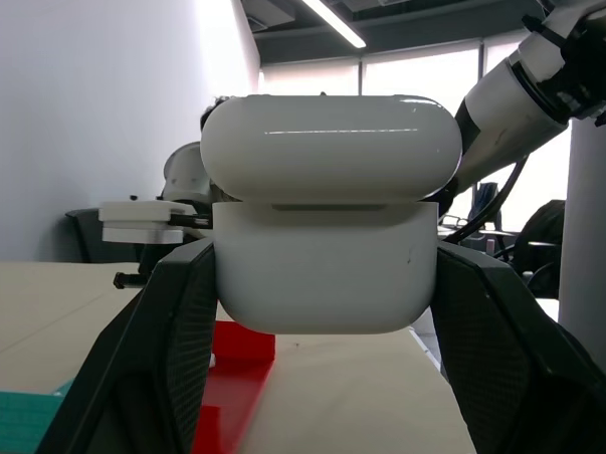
Report the point-to-point distance between the case at column 326, row 270 and the surface at column 347, row 283. Report lengths in metres. Tell me briefly.
~0.005 meters
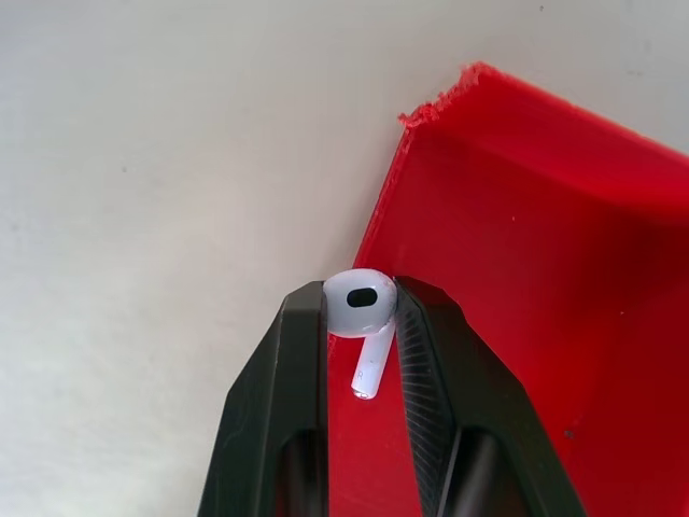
Report the point-to-point distance between the surface at column 353, row 365 and the tiny glossy white earbud at column 361, row 307. Report lengths in metres. Tell me briefly.
~0.022 meters
